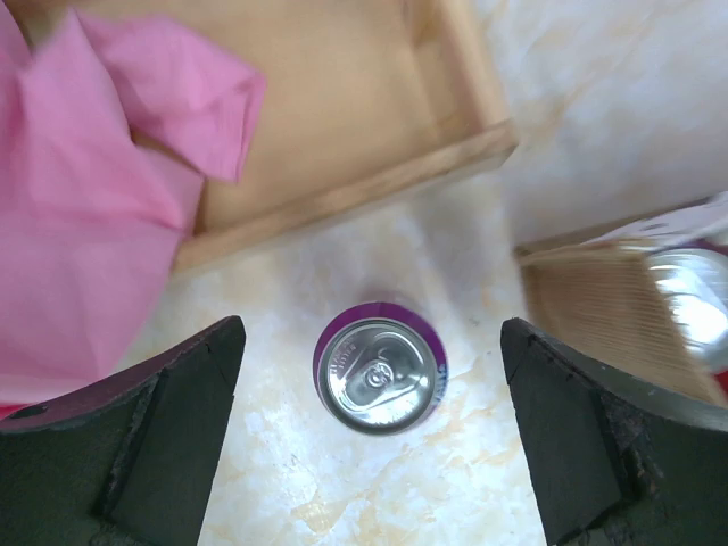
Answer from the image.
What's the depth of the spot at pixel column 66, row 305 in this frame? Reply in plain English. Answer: The spot at pixel column 66, row 305 sits about 23.1 centimetres away.
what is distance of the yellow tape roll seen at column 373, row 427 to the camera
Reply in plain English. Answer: I can't spot any yellow tape roll.
